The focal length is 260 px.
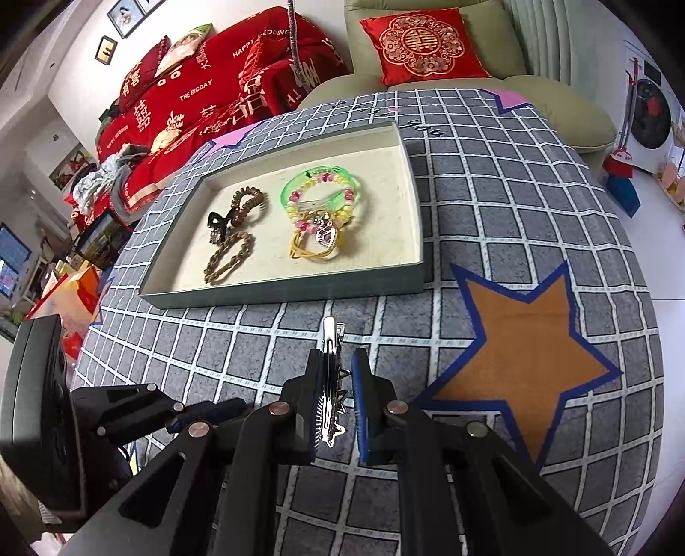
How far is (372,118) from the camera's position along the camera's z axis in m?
0.34

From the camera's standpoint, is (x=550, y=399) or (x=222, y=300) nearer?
(x=550, y=399)

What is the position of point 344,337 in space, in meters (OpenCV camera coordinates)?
(0.006, 0.030, 0.178)

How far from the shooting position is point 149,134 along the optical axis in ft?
4.63

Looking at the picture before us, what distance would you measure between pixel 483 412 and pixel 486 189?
19.7 cm

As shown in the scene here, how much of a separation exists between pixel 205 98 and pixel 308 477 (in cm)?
190.7

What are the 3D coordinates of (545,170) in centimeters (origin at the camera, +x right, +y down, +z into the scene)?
(23.5, -13.6, 20.0)

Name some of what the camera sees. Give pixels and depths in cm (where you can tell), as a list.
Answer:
- orange star [522, 359]: 13.3 cm
- silver heart charm [323, 233]: 21.0 cm
- yellow hair tie [313, 255]
- silver metal hair clip [330, 342]: 12.9 cm
- green-walled tray [283, 295]: 19.8 cm
- green translucent bangle [296, 188]

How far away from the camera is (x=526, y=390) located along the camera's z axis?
12.3 cm

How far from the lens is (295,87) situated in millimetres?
731

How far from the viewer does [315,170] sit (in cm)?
27.1

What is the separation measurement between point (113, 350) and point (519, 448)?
0.45 m

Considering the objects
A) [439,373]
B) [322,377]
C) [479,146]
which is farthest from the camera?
[479,146]

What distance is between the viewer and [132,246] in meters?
0.39

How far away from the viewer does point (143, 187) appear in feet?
3.95

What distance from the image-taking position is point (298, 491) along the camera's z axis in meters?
0.13

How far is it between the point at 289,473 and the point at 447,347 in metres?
0.13

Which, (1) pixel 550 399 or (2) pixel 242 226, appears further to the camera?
(2) pixel 242 226
